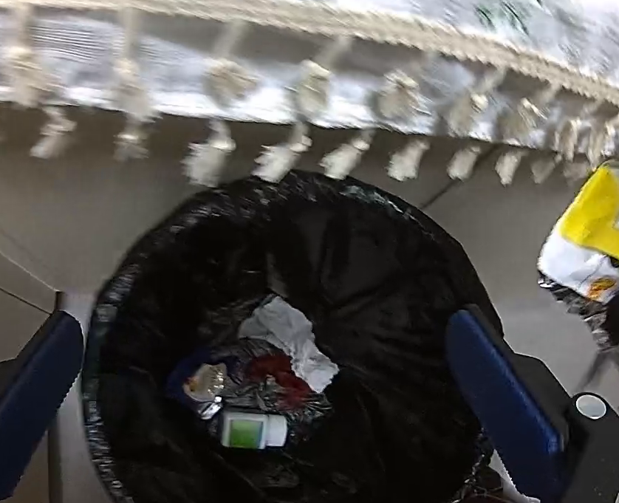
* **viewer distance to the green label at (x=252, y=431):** 46.5 centimetres
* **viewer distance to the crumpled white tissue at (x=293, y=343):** 51.6 centimetres
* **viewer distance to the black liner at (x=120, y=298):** 25.1 centimetres
